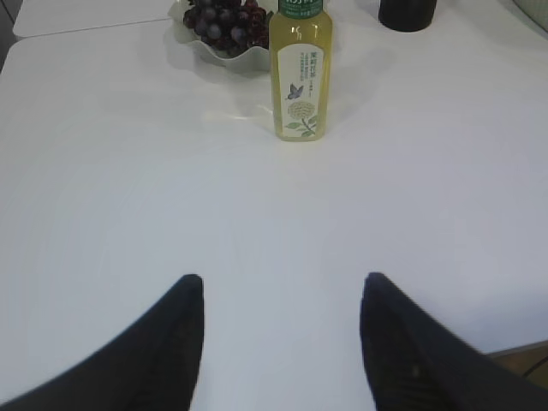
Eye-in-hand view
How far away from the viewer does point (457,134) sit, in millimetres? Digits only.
450

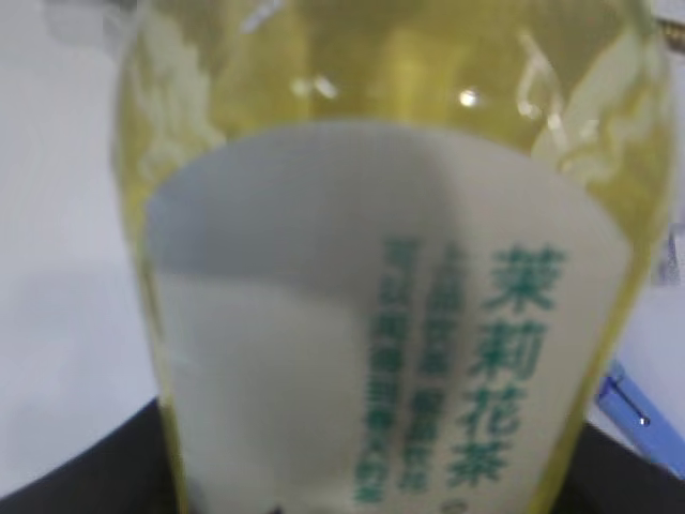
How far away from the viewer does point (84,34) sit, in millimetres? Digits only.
339

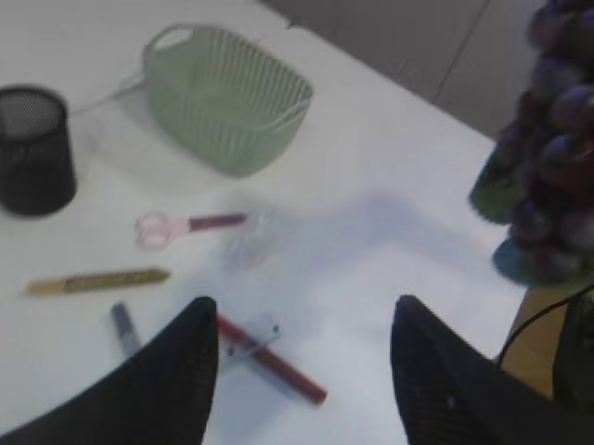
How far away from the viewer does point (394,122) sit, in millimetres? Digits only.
756

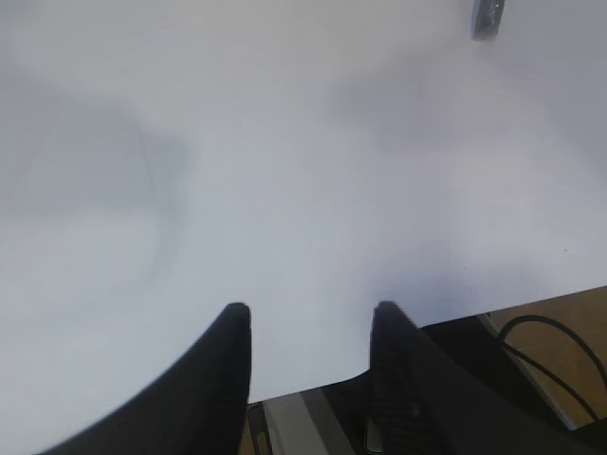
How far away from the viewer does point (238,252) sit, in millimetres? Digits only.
273

